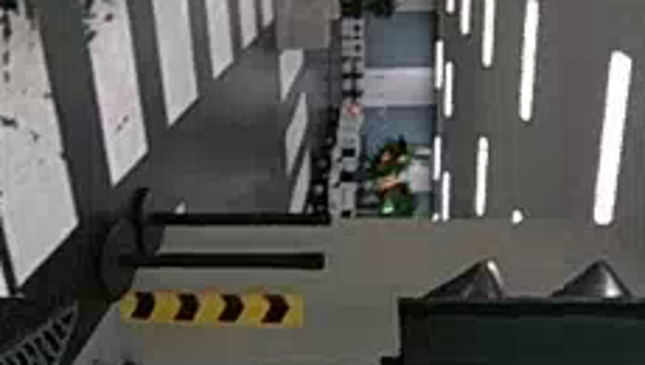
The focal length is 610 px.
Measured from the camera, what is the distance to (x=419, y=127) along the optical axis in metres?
13.725

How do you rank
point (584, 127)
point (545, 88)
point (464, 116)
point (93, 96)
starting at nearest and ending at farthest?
point (93, 96) < point (584, 127) < point (545, 88) < point (464, 116)

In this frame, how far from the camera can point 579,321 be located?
169.0 cm

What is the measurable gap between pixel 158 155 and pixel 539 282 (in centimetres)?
186.9

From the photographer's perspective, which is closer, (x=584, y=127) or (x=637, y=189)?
(x=637, y=189)

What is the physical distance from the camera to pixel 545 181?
5695 millimetres

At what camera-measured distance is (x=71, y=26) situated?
7.028ft

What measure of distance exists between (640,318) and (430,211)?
11.795 meters

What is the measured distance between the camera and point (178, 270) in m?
2.733

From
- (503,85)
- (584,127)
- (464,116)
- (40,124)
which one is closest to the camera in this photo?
(40,124)

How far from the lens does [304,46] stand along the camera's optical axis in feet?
21.145

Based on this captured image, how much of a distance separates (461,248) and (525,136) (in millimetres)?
3834

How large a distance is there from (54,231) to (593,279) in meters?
1.739

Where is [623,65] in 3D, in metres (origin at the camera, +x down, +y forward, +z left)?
(-0.740, 3.835, -1.906)

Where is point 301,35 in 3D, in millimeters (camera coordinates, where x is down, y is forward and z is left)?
(-1581, 6405, 229)

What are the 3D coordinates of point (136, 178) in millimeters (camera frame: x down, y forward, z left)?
(-21, 2764, 852)

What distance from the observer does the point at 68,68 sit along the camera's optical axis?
83.68 inches

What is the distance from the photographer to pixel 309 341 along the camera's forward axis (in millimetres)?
2587

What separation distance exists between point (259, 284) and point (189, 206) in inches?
40.43

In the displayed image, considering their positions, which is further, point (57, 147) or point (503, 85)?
point (503, 85)

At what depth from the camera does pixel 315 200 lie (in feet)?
29.818

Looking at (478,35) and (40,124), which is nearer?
(40,124)

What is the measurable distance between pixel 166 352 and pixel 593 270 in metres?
1.749
